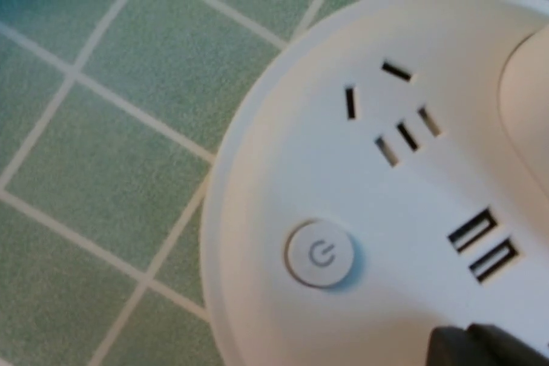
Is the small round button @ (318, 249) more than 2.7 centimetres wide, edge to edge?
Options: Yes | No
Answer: No
